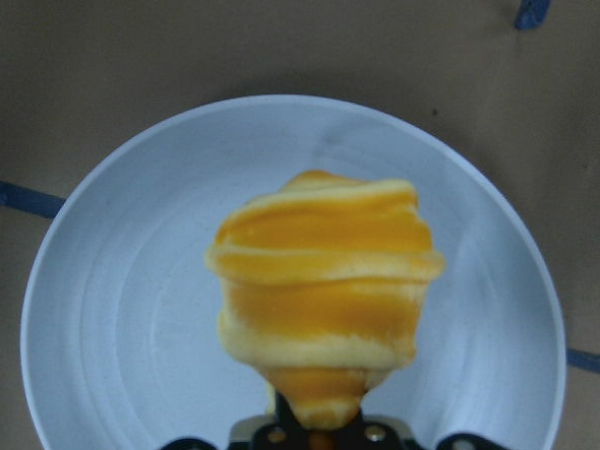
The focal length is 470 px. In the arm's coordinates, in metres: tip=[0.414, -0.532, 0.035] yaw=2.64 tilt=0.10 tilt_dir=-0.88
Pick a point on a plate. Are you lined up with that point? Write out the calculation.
Plate: at (128, 372)
Where the gripper would land: (313, 356)
Gap right in the image ≈ -0.079 m
Gap up in the image ≈ -0.006 m
Image right, in the arm's axes = (cos(yaw), sin(yaw)) = (cos(2.64), sin(2.64)) = (-0.877, 0.481)
Image up, in the arm's axes = (-sin(yaw), cos(yaw)) = (-0.481, -0.877)
Move = gap right × image right + gap up × image up = -0.079 × (-0.877, 0.481) + (-0.006) × (-0.481, -0.877) = (0.072, -0.033) m
New position = tip + move = (0.414, -0.532) + (0.072, -0.033) = (0.486, -0.565) m
Distance to move = √(0.072² + (-0.033)²) = 0.079 m
Lined up (within 0.02 m)? 0.079 ≥ 0.02, so no
